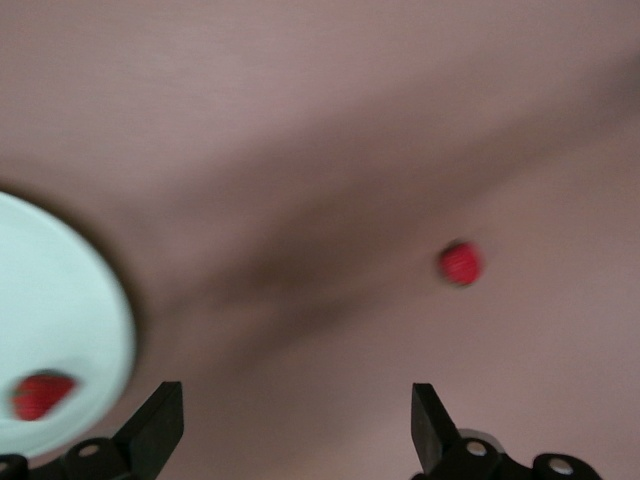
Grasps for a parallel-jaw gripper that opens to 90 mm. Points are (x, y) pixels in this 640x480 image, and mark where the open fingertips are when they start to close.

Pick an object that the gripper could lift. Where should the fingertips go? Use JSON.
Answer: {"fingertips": [[439, 288], [478, 234]]}

